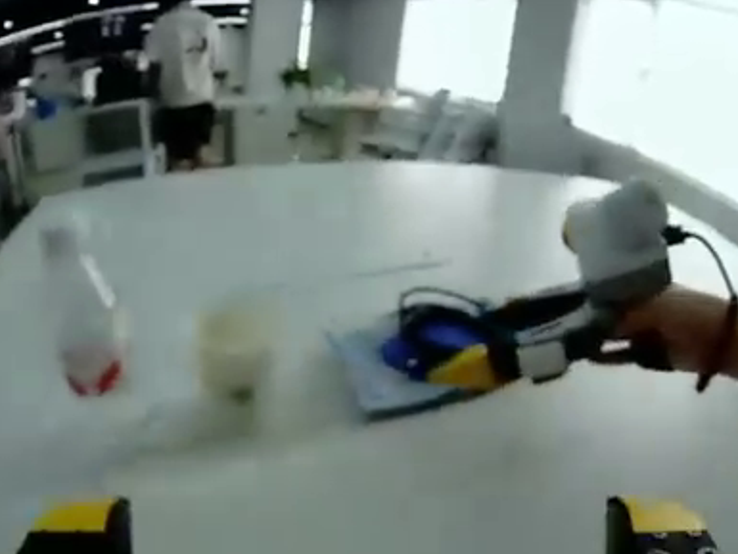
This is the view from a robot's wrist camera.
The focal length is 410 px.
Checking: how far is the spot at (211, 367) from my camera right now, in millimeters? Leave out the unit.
249
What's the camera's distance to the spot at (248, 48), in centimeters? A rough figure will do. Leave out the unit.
456
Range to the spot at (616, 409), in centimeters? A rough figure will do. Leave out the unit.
34
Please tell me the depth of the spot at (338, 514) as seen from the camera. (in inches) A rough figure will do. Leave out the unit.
9
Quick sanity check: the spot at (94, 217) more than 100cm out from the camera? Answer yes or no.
no
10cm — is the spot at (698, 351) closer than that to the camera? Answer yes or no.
no
